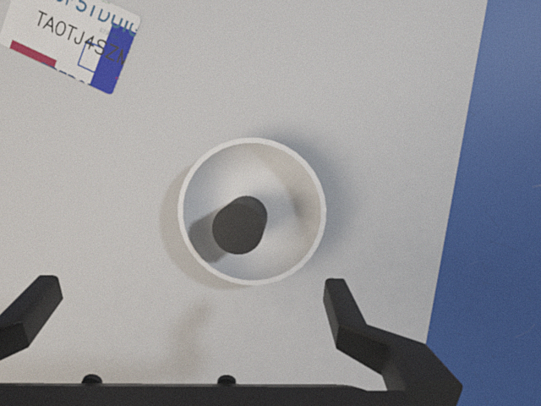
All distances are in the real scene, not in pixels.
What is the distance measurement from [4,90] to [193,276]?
18.1 cm

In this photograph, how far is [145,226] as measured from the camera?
0.827ft

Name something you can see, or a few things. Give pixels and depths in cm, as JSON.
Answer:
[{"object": "card", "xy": [73, 37], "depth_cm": 23.9}, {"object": "cylinder", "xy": [240, 225], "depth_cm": 19.9}, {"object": "bowl", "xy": [270, 185], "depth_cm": 24.1}]

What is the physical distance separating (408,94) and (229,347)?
207mm

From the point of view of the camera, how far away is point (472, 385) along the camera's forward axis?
0.840 ft

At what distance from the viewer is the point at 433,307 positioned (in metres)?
0.251

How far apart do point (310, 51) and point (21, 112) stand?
200mm

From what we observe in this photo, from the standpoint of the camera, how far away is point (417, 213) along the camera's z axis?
9.58 inches

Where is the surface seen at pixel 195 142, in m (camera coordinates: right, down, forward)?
(-0.050, -0.040, 0.244)

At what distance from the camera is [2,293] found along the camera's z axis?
0.263m

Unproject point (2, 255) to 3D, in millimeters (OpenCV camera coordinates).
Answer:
(-193, 38, 259)

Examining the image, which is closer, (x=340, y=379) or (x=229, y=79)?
(x=229, y=79)

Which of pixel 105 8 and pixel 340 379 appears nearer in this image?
pixel 105 8

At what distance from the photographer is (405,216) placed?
9.60 inches

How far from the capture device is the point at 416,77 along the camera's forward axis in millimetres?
234

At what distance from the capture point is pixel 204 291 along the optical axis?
0.256m

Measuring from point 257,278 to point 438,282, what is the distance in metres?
0.121
